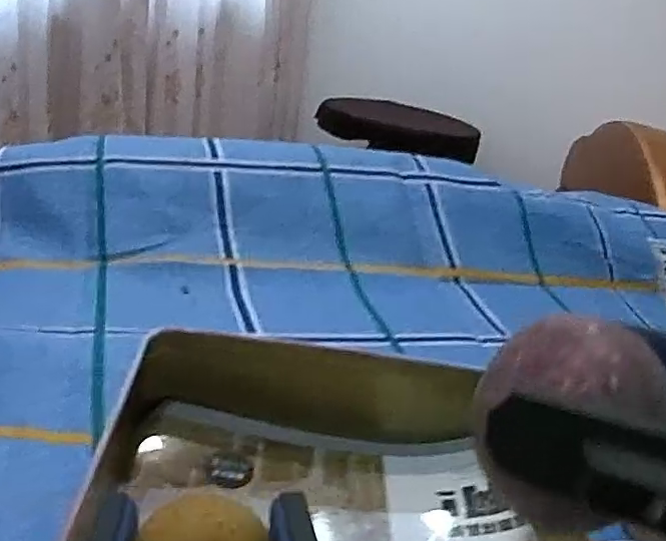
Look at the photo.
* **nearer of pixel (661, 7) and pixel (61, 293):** Pixel (61, 293).
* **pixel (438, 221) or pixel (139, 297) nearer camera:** Pixel (139, 297).
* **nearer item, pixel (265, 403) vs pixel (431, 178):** Pixel (265, 403).
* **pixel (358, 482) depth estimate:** 227 mm.
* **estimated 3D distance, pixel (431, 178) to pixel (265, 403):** 269 mm.
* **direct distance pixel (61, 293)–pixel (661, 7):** 2668 mm.
